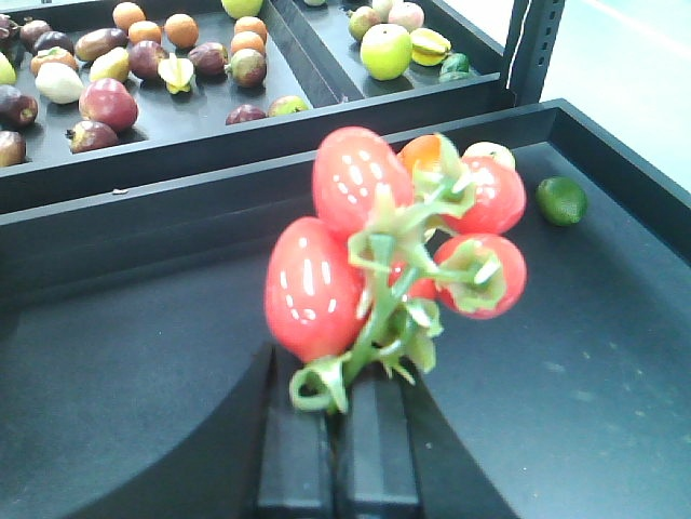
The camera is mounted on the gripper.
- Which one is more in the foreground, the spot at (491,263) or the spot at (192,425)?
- The spot at (491,263).
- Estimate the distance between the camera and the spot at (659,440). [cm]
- 56.7cm.
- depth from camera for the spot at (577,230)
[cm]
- 80.4cm.
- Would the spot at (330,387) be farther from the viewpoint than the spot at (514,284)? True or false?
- False.
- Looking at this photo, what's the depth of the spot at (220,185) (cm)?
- 81.8cm.
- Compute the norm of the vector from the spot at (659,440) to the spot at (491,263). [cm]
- 59.3cm.
